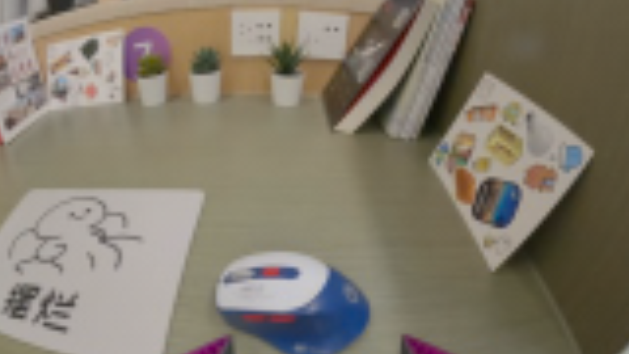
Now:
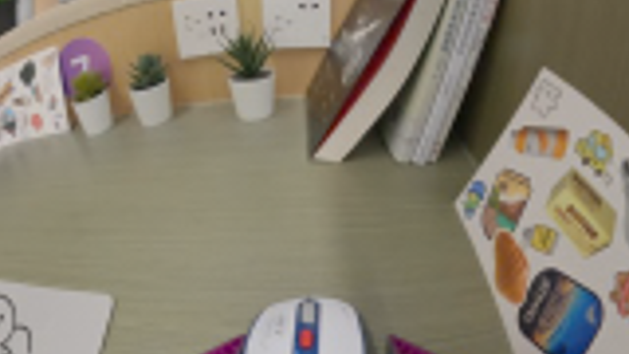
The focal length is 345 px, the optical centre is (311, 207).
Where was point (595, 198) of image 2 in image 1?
[511, 136]
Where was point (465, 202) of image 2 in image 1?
[436, 157]
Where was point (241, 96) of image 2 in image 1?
[278, 87]
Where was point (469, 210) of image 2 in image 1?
[438, 161]
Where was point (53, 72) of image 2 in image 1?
[116, 51]
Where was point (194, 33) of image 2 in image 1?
[245, 38]
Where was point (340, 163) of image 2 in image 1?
[351, 134]
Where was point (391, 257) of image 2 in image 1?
[389, 181]
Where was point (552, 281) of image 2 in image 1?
[489, 185]
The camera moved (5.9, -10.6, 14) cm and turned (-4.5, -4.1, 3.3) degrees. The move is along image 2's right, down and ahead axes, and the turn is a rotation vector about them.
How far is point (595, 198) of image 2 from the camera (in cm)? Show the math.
Match in image 1: (511, 136)
Lens distortion: too large to triangulate
Estimated depth ≈ 15.0 cm
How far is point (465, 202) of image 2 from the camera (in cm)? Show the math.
Match in image 1: (436, 157)
Lens distortion: too large to triangulate
Estimated depth ≈ 27.9 cm
